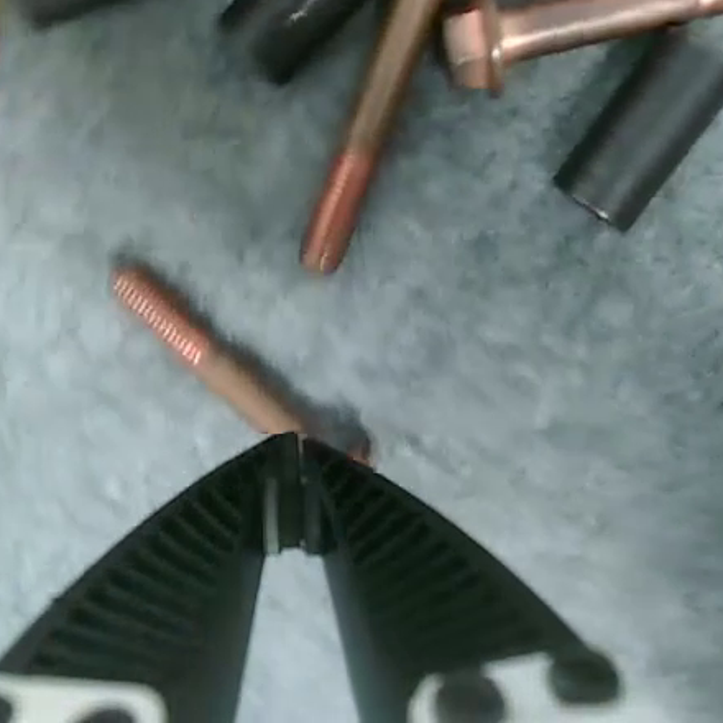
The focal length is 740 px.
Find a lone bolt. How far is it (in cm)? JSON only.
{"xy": [204, 363], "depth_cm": 16.8}
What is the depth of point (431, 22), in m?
0.141
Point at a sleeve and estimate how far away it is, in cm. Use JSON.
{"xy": [649, 128], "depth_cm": 13.6}
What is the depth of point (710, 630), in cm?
18.2
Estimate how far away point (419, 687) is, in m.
0.077
